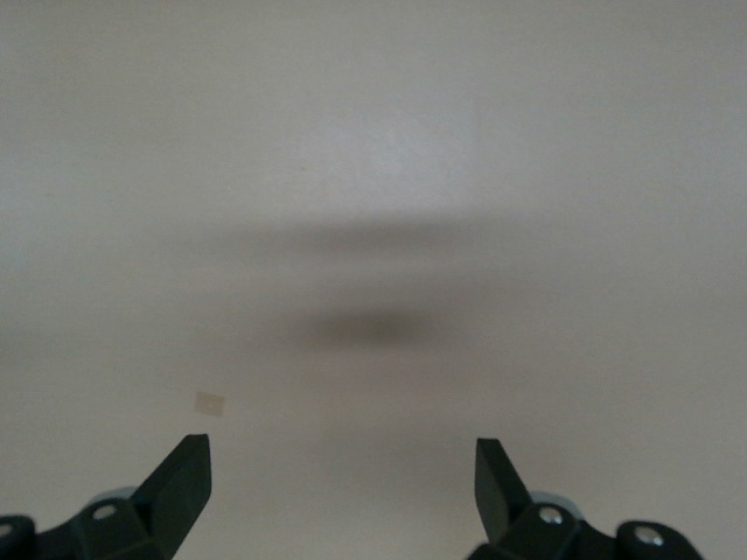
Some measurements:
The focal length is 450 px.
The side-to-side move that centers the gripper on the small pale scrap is 16.0 centimeters left.
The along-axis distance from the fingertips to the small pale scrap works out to 29.3 centimeters.
